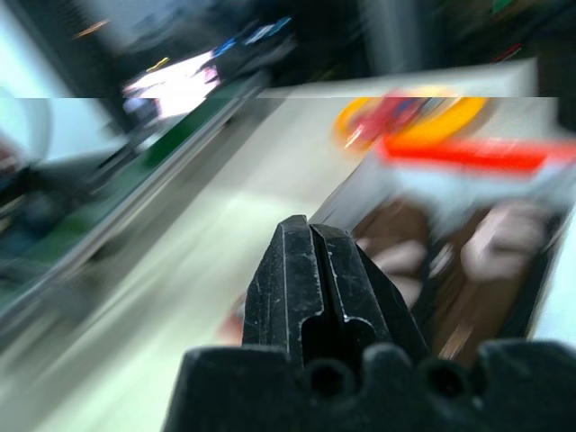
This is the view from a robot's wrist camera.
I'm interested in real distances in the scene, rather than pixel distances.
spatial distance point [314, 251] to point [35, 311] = 452mm.
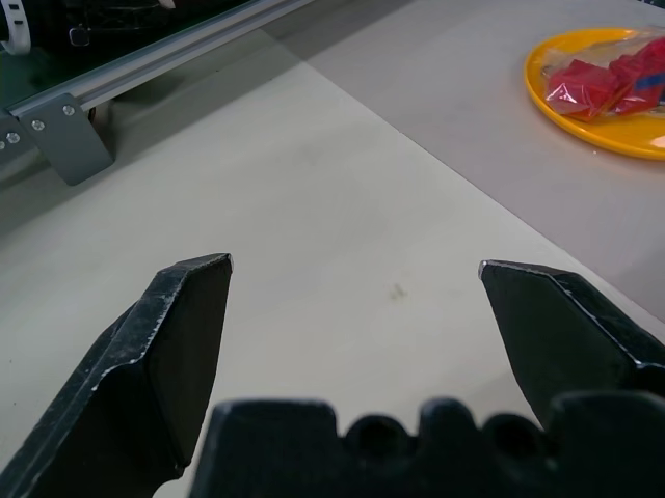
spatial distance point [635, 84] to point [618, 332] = 376mm.
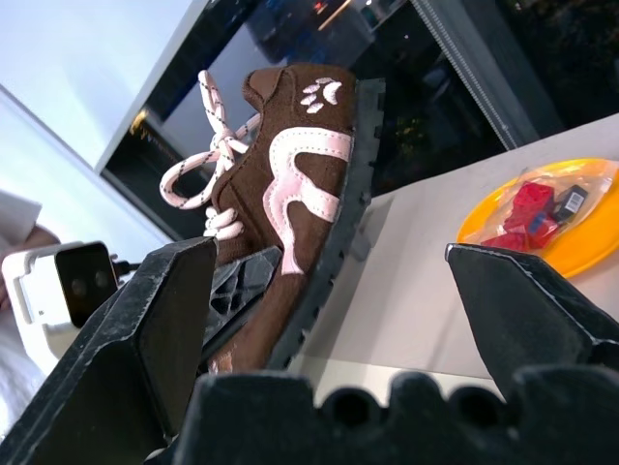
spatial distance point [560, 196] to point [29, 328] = 481mm.
